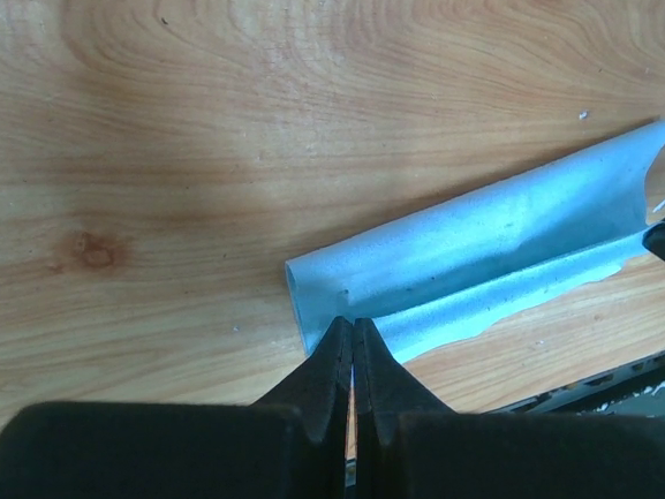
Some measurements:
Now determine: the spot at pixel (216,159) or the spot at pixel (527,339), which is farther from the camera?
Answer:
spot at pixel (527,339)
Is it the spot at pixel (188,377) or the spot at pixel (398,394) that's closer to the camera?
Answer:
spot at pixel (398,394)
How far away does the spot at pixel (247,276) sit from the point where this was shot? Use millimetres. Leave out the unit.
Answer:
135
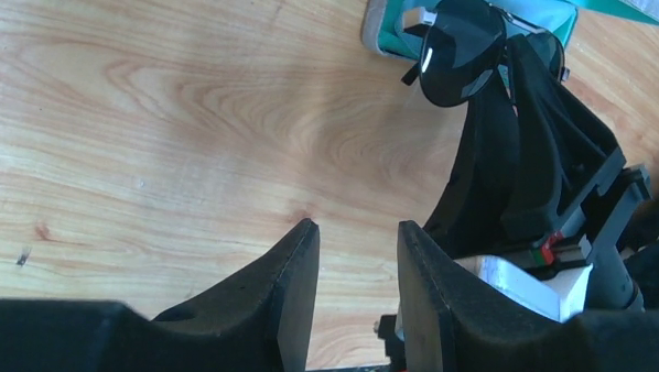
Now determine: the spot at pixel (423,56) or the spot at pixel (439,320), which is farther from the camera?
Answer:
spot at pixel (423,56)
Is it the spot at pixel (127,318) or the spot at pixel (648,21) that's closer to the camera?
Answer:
spot at pixel (127,318)
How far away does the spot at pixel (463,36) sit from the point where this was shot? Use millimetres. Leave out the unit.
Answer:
230
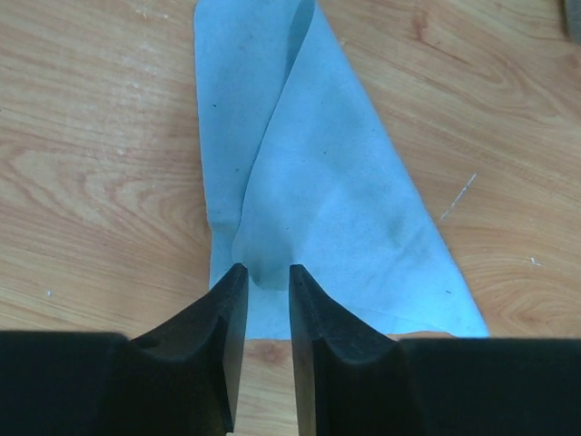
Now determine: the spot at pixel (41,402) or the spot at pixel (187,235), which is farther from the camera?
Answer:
spot at pixel (187,235)
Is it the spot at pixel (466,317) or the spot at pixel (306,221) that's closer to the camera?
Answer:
spot at pixel (306,221)
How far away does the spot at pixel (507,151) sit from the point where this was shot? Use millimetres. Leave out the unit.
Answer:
154
